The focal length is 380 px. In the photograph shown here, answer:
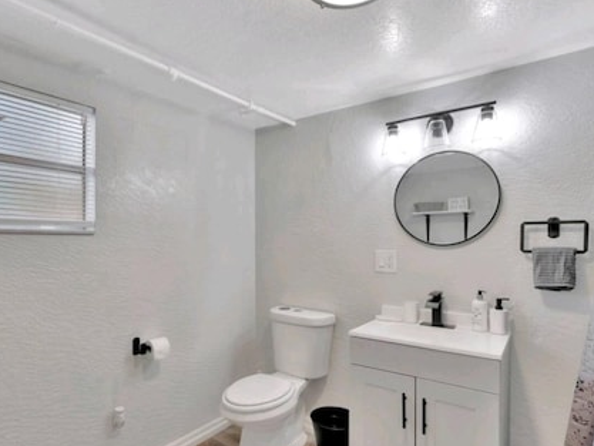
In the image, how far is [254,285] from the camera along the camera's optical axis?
2.81 meters

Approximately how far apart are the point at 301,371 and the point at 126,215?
1.43 m

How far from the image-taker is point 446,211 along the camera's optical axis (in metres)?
2.18

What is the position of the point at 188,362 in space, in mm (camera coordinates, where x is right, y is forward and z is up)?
(-687, 2232, -880)

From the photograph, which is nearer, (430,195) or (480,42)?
(480,42)

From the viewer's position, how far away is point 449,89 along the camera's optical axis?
2223 millimetres

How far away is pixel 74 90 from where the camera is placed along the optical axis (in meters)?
1.73

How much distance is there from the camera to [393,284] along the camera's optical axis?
231cm

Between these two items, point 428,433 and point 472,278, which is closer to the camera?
point 428,433

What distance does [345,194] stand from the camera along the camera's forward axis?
2.49 meters

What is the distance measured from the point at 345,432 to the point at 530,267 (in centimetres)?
129

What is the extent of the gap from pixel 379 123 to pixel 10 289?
2.14m

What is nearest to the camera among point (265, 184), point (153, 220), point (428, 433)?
point (428, 433)

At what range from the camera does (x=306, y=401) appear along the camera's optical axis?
2.51m

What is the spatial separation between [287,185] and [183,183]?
2.50 ft

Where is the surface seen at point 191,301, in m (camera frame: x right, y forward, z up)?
(-0.68, 2.28, -0.50)

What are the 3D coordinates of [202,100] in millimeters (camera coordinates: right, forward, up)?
(-571, 2218, 721)

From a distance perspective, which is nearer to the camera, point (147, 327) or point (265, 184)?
point (147, 327)

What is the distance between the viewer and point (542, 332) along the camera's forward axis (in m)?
1.94

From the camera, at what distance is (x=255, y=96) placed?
2264 millimetres

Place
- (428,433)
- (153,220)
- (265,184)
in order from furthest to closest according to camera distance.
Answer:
1. (265,184)
2. (153,220)
3. (428,433)

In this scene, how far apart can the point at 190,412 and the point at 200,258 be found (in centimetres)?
98

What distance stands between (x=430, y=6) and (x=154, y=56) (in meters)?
1.16
